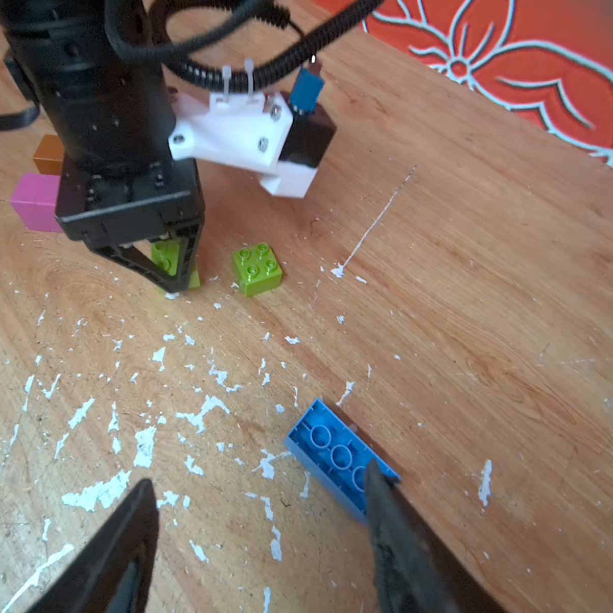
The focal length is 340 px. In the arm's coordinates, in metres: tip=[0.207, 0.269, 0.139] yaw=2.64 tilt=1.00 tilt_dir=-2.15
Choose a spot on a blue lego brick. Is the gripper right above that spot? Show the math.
Blue lego brick: at (322, 441)
Spot straight below the gripper: (238, 506)
Gap right in the picture: about 0.052 m
Gap up in the picture: about 0.034 m
Picture right, in the arm's axes = (cos(yaw), sin(yaw)) = (cos(2.64), sin(2.64)) = (-0.877, 0.481)
Picture up, in the arm's axes = (-sin(yaw), cos(yaw)) = (-0.481, -0.877)
Move = gap right * picture right + gap up * picture up = 0.052 * (-0.877, 0.481) + 0.034 * (-0.481, -0.877) = (-0.062, -0.005) m
Goal = tip + move = (0.207, 0.269) + (-0.062, -0.005) = (0.145, 0.264) m
Distance to move = sqrt((-0.062)^2 + (-0.005)^2) = 0.062 m
Lined up (within 0.02 m)? 0.062 >= 0.02, so no
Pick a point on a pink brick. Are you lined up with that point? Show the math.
Pink brick: at (36, 192)
Spot straight below the gripper: (238, 506)
Gap right in the picture: about -0.157 m
Gap up in the picture: about 0.183 m
Picture right, in the arm's axes = (cos(yaw), sin(yaw)) = (cos(2.64), sin(2.64)) = (-0.877, 0.481)
Picture up, in the arm's axes = (-sin(yaw), cos(yaw)) = (-0.481, -0.877)
Move = gap right * picture right + gap up * picture up = -0.157 * (-0.877, 0.481) + 0.183 * (-0.481, -0.877) = (0.050, -0.236) m
Goal = tip + move = (0.207, 0.269) + (0.050, -0.236) = (0.257, 0.033) m
Distance to move = sqrt(0.050^2 + (-0.236)^2) = 0.241 m
Lined up (within 0.02 m)? 0.241 >= 0.02, so no
